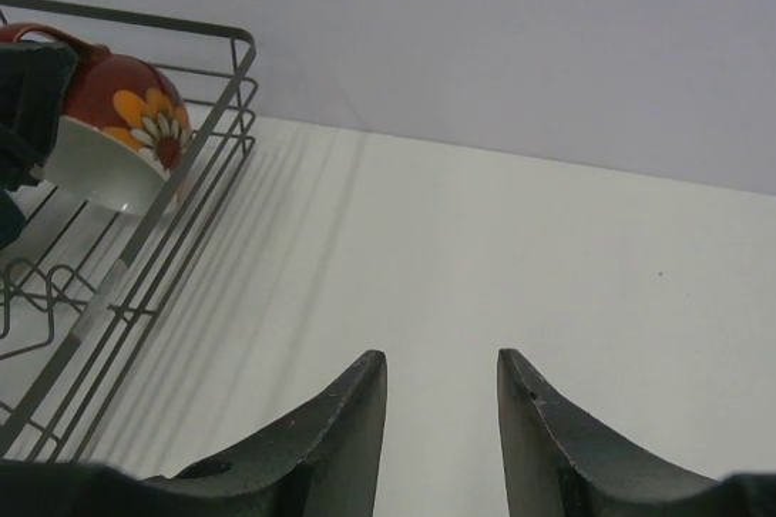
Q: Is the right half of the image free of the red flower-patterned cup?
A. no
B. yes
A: B.
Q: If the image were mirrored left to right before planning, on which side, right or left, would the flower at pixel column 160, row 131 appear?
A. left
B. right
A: B.
